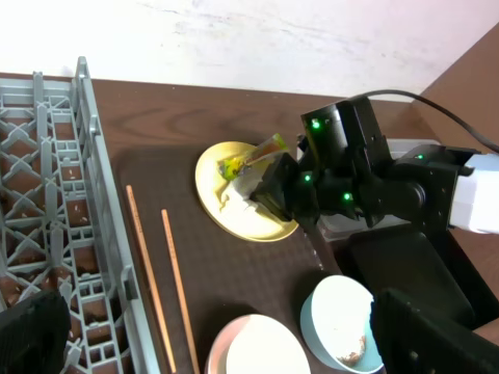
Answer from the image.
Operator: To group a napkin with the wooden chopstick at (128,187), which side of the photo, left or right, should it be placed on?
Options: right | left
Robot: left
Operator: Counting pixel columns from the left edge, does the wooden chopstick at (128,187) come after the middle column?
Options: yes | no
Robot: no
